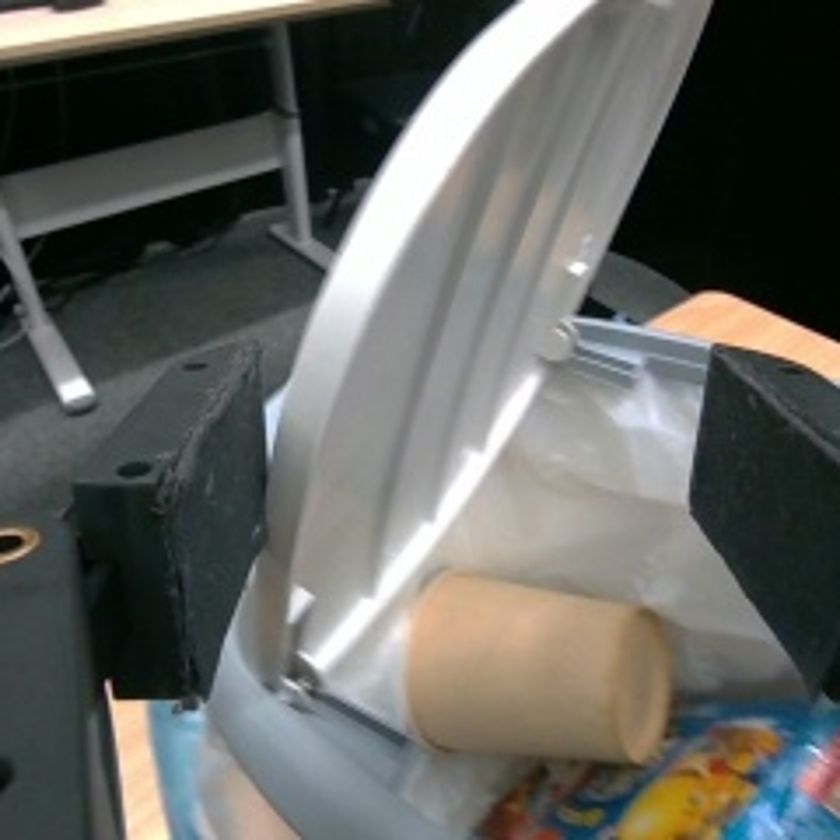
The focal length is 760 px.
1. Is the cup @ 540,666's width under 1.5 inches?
No
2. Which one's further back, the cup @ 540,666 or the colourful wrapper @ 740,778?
The cup
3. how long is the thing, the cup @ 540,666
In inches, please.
4.1 inches
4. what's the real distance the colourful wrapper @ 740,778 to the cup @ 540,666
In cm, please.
7.1 centimetres
